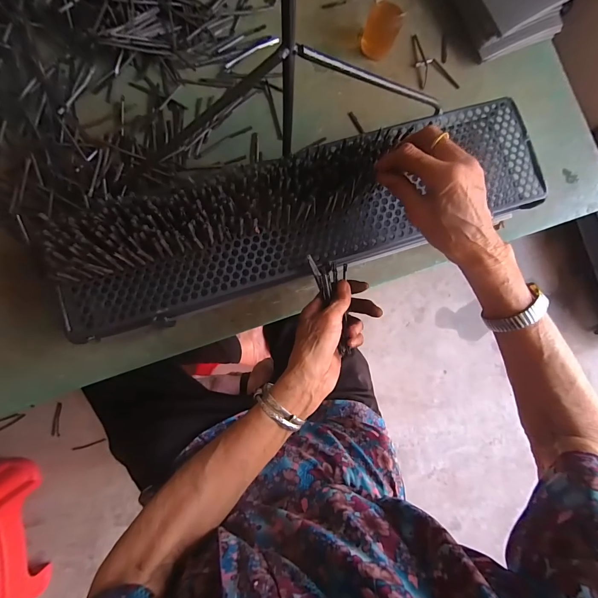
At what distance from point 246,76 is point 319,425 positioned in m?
0.531

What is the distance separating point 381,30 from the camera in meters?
0.471

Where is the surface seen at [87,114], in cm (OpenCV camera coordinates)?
(-30.1, -26.3, 44.8)

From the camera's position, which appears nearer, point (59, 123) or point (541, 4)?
point (59, 123)

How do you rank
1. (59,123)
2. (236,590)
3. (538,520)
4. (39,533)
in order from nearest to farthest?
1. (236,590)
2. (538,520)
3. (59,123)
4. (39,533)

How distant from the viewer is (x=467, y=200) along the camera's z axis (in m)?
0.273

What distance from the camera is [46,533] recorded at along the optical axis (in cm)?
94.1

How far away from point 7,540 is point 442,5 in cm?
149.4

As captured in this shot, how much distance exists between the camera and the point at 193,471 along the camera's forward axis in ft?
0.982

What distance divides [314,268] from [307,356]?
0.110 metres

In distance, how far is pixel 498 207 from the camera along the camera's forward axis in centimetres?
41.8

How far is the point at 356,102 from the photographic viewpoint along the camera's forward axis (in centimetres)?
49.5

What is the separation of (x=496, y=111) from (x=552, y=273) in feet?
3.635

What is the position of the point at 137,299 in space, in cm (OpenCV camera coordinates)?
(-18.6, 0.1, 36.2)

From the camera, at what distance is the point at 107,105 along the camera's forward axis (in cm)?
45.9

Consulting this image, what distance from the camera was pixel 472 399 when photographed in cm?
110.2

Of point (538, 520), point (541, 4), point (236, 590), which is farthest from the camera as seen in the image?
point (541, 4)

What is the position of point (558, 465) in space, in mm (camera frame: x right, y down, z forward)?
(233, 149, 283)

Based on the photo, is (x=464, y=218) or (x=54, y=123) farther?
(x=54, y=123)

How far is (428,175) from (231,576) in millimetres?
365

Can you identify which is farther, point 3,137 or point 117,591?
point 3,137

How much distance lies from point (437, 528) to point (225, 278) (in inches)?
12.49

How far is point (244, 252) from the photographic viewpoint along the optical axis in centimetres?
37.3
